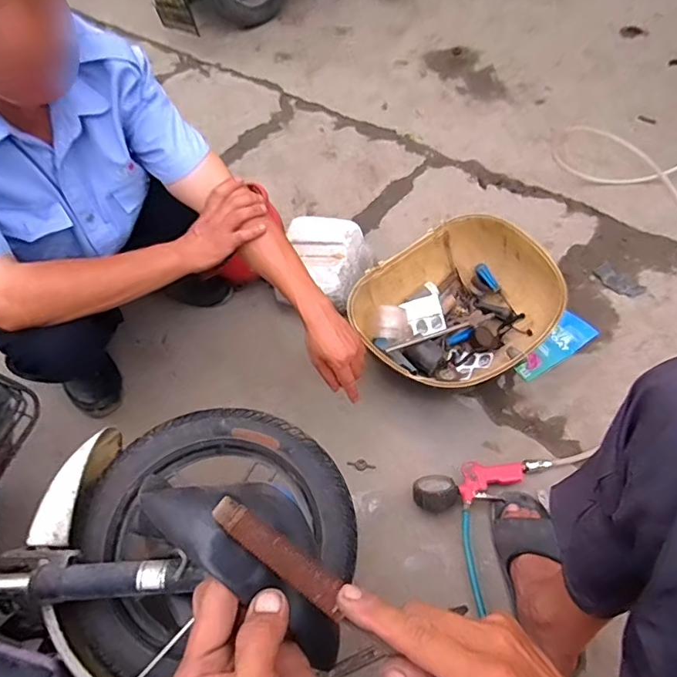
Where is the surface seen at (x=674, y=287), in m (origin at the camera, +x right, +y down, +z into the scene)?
(0.741, -0.108, 1.052)

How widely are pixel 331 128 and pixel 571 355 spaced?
976 mm

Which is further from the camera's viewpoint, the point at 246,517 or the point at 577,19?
the point at 577,19

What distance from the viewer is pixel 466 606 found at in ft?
2.42

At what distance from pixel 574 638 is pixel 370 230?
0.97 metres

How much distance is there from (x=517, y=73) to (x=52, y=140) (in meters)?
1.39

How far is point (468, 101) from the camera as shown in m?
1.50

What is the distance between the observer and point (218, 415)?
0.71 metres

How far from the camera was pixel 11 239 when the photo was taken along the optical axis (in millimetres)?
784

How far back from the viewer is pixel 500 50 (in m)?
1.66

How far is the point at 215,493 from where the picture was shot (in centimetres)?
32.9

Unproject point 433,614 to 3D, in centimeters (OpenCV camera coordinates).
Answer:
(5.9, 17.0, 29.6)

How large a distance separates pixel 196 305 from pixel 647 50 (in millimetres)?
1506

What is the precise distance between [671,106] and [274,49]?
1.25 metres

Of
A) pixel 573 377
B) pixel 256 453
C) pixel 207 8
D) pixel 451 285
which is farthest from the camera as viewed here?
pixel 207 8

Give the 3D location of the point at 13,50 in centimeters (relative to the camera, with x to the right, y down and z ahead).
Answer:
(-34.2, -30.4, 59.2)

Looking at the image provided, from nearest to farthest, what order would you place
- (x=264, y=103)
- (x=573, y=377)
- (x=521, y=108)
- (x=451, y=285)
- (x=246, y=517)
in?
(x=246, y=517) → (x=573, y=377) → (x=451, y=285) → (x=521, y=108) → (x=264, y=103)

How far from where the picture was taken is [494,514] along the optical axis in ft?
2.61

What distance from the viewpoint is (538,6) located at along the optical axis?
1.70 meters

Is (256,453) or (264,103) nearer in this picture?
(256,453)

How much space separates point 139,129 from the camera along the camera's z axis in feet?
2.65

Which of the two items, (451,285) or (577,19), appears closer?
(451,285)

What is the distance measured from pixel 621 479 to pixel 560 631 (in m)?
0.29
